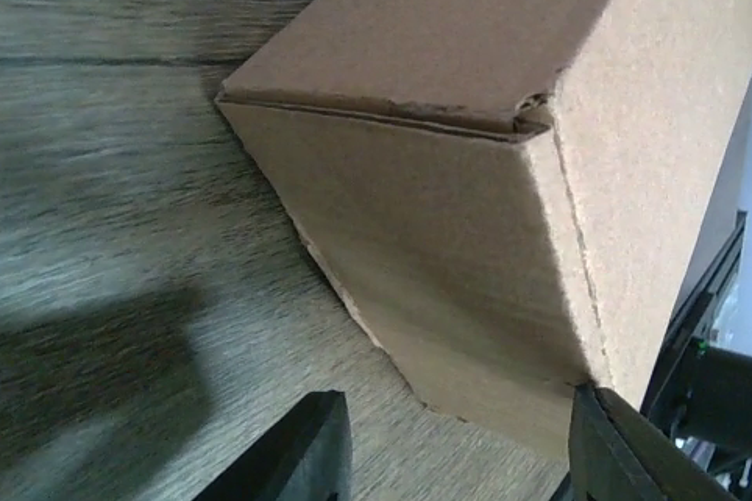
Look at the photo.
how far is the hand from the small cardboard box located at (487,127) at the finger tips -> 2.1 in
